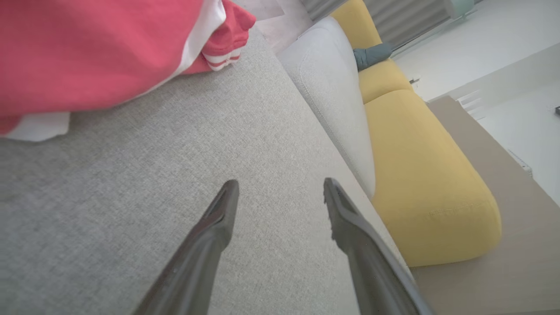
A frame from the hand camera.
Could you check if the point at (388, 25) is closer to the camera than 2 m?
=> No
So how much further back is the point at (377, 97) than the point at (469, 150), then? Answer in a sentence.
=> The difference in camera distance, the point at (377, 97) minus the point at (469, 150), is 0.42 m.
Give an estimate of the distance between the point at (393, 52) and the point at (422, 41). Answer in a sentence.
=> The Euclidean distance from the point at (393, 52) to the point at (422, 41) measures 0.42 m.
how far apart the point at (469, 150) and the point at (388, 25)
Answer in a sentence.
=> A string stretched from the point at (469, 150) to the point at (388, 25) would measure 2.71 m.
